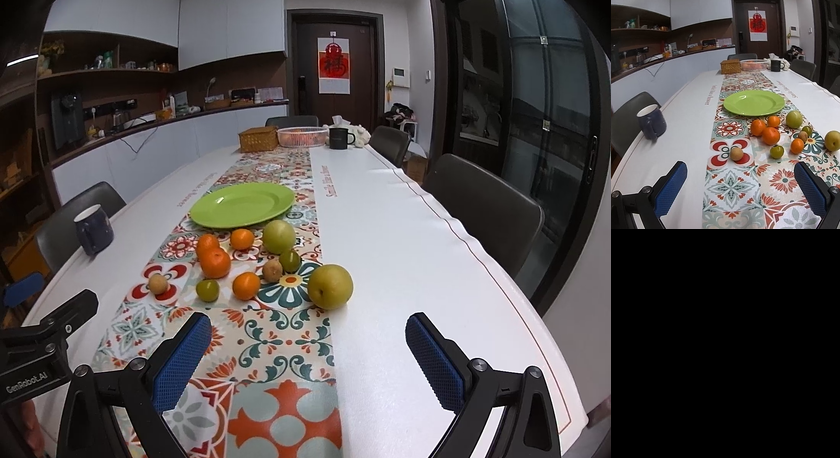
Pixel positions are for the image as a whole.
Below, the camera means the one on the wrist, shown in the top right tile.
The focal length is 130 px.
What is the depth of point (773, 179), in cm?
21.7
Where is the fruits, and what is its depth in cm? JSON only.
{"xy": [770, 135], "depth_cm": 27.4}
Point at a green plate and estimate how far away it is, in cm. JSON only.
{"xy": [753, 103], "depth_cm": 47.4}
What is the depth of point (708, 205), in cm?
18.3
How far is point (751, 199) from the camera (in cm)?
18.8
